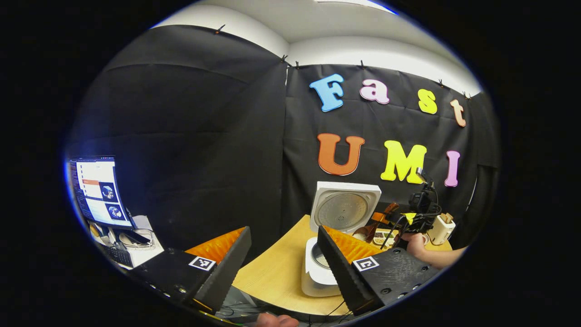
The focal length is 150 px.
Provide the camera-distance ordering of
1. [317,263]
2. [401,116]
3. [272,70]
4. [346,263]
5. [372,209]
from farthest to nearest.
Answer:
1. [272,70]
2. [401,116]
3. [372,209]
4. [317,263]
5. [346,263]

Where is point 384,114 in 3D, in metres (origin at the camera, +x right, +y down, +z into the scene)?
(0.623, -0.379, 0.748)

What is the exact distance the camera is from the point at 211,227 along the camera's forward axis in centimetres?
64.7

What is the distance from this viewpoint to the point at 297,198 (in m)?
1.008

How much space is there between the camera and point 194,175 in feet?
1.859

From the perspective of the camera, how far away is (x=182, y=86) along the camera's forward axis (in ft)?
1.323

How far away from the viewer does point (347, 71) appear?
0.805 meters

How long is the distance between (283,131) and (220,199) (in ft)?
2.177

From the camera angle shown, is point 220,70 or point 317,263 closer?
point 317,263

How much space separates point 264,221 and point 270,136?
2.186 ft

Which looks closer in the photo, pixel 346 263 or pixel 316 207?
pixel 346 263

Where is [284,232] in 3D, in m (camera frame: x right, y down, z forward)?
(-0.044, 0.617, 1.057)

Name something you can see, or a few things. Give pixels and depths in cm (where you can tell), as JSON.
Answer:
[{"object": "wooden table", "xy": [272, 277]}, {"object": "monitor", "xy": [97, 190]}, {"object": "white rice cooker", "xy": [317, 273], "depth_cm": 27.8}]

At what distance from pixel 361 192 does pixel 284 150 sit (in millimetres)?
704

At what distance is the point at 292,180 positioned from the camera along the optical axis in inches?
40.00

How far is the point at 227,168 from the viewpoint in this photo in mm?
707

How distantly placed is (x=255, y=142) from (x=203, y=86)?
0.473 metres

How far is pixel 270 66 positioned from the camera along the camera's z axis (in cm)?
79.4
